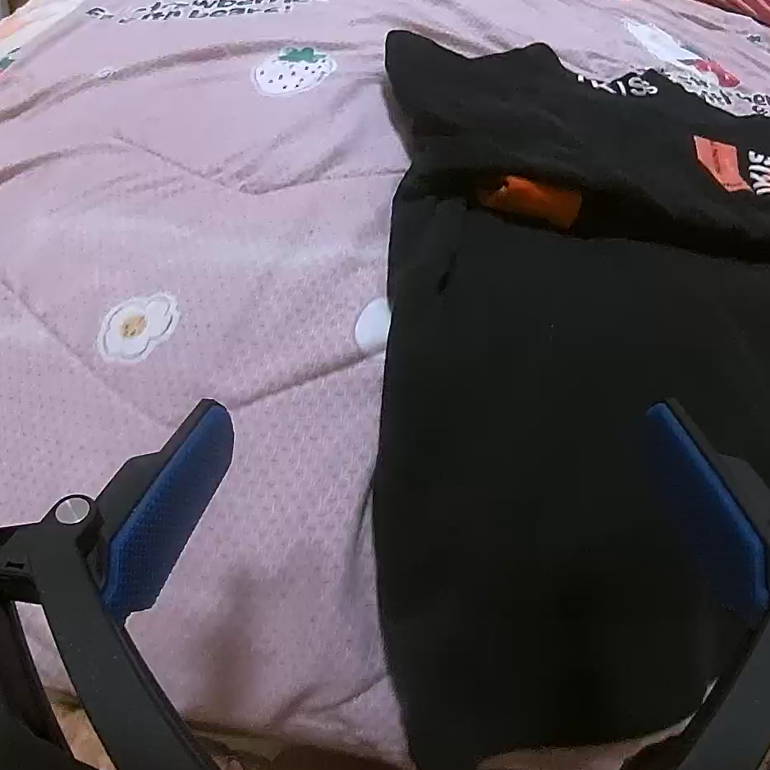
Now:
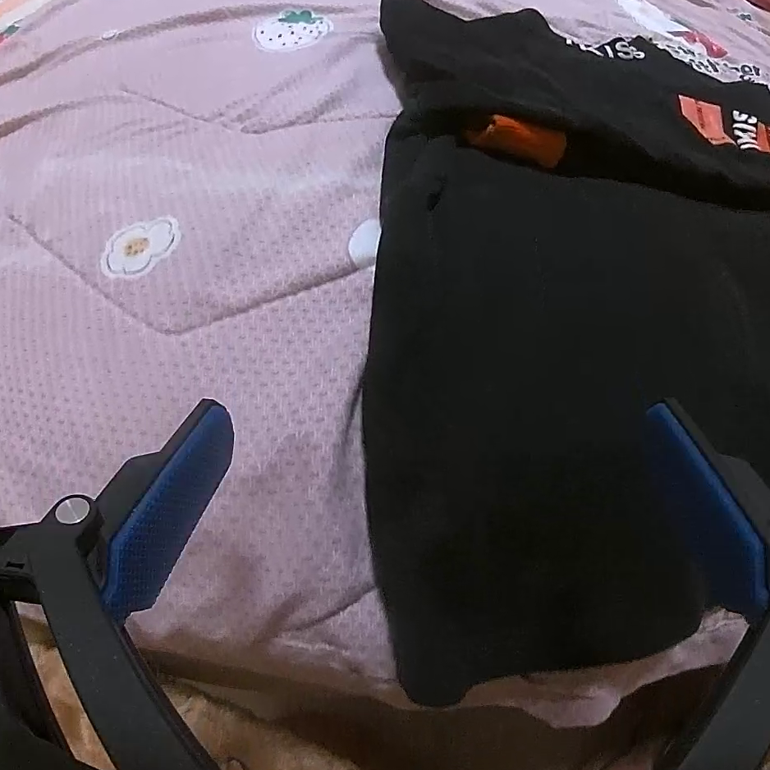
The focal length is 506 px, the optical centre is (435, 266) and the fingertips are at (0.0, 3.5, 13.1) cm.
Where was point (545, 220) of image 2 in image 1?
[560, 296]
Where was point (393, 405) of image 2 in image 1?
[405, 511]
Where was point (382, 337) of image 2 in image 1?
[392, 434]
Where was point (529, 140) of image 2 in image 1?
[542, 201]
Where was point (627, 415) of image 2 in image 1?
[637, 482]
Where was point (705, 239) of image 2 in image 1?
[723, 305]
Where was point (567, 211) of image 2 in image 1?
[583, 284]
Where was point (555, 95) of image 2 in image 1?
[568, 145]
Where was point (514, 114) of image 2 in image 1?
[527, 174]
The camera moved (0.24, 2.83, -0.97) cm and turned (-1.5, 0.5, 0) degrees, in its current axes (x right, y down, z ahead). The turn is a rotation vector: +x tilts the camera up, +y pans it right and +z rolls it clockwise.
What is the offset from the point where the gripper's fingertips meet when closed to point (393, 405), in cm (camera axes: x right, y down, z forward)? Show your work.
Same point in image 1: (405, 511)
Lens distortion: too large to triangulate
Estimated depth ≈ 15.7 cm
Right of the camera ≈ -1.3 cm
Down from the camera ≈ 4.5 cm
From the fingertips = (right, down, depth) - fingertips = (-1.3, 4.5, 15.7) - (0.0, 3.5, 13.1) = (-1.3, 1.0, 2.6) cm
Is that point where the fingertips would close? no
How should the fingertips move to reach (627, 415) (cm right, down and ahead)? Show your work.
Same point in image 1: (637, 482)
Lens distortion: too large to triangulate
Estimated depth ≈ 16.2 cm
Right of the camera ≈ 6.7 cm
Down from the camera ≈ 5.2 cm
From the fingertips = (right, down, depth) - fingertips = (6.7, 5.2, 16.2) - (0.0, 3.5, 13.1) = (6.7, 1.7, 3.1) cm
Is that point where the fingertips would close? no
